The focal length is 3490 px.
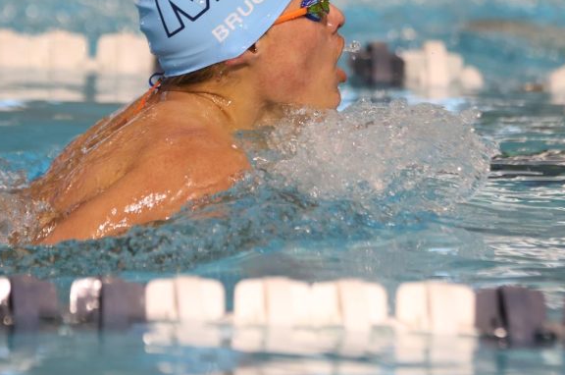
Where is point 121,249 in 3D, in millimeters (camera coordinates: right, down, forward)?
(-278, 107, 6016)

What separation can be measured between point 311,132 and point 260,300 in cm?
111

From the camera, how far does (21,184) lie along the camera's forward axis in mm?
7110

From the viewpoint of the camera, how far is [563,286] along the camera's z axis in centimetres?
602

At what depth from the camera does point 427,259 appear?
20.6 feet

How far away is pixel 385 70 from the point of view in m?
10.6

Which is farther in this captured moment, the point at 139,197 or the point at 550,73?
the point at 550,73

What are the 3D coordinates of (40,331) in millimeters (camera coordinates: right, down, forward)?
(-380, 226, 5490)

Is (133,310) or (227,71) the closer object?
(133,310)

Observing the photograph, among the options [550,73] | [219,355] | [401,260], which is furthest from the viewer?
[550,73]

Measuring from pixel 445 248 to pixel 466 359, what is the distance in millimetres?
1179

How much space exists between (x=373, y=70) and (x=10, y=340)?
5268 mm

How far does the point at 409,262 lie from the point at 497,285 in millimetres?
285

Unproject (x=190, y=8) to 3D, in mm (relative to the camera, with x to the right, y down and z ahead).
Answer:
(-171, -333, 6502)

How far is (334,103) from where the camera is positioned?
6.70 m

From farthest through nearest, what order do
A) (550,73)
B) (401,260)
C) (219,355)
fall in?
(550,73) > (401,260) > (219,355)

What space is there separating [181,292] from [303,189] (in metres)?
0.98

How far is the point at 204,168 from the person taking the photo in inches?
240

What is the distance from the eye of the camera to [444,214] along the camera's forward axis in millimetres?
6876

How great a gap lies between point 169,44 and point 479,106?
3374 mm

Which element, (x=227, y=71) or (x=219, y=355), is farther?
(x=227, y=71)

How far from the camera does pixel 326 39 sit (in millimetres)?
6688

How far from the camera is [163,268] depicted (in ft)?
19.9
